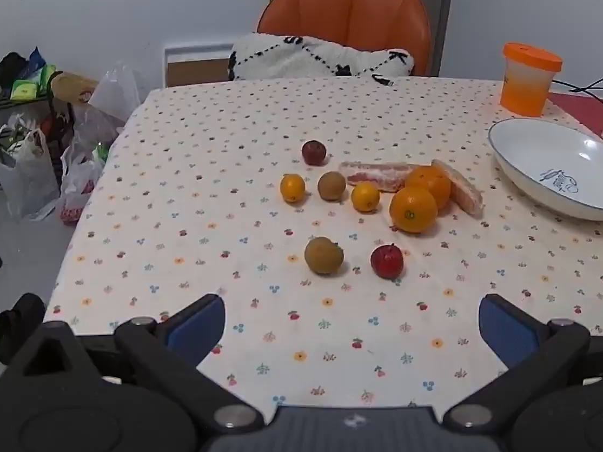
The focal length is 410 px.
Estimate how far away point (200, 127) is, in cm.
47.4
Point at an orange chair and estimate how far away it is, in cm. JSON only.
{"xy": [347, 19], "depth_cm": 104.8}
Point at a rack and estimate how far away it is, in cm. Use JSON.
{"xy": [17, 104], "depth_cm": 126.9}
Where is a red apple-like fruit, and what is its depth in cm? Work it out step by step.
Location: (386, 260)
Opposite edges: (385, 244), (389, 280)
Size in the image = √((389 − 385)² + (280 − 244)²) = 36 px
Physical size ≈ 2.7 cm
Distance = focal length × physical size ÷ size in the image = 410 × 2.7 ÷ 36 = 30.8 cm
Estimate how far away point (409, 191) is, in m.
0.327
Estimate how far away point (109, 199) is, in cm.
33.7
